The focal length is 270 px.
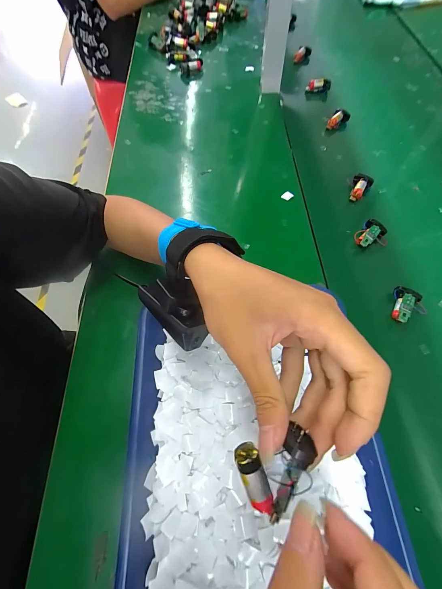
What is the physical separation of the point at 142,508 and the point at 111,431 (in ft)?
0.313

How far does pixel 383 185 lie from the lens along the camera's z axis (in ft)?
1.582

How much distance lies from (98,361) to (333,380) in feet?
0.954

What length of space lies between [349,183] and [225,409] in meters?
0.450

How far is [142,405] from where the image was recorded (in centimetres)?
29.1

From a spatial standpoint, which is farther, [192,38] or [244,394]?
[192,38]

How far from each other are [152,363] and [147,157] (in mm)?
384

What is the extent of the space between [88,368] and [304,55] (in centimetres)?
84.8

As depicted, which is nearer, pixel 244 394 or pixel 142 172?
pixel 244 394

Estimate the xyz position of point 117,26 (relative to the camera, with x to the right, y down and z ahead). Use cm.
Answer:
(-33.8, -87.5, 86.9)

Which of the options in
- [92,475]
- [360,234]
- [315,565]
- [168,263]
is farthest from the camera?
[360,234]

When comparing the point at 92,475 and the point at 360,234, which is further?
the point at 360,234

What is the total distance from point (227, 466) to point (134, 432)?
10.2 cm

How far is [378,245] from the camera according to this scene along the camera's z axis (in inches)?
16.95

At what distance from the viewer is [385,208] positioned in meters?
0.459

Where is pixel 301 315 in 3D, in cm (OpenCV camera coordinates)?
(4.2, 1.1, 14.0)

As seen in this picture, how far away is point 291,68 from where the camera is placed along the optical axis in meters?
0.693

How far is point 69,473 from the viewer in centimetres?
29.0

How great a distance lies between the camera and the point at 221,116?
562 millimetres

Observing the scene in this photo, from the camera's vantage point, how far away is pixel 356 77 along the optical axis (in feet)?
2.298

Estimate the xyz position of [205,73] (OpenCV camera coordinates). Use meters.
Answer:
(-0.039, -0.534, 0.645)

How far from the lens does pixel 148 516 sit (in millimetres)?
245

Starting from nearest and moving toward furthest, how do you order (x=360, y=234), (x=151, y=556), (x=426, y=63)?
(x=151, y=556), (x=360, y=234), (x=426, y=63)
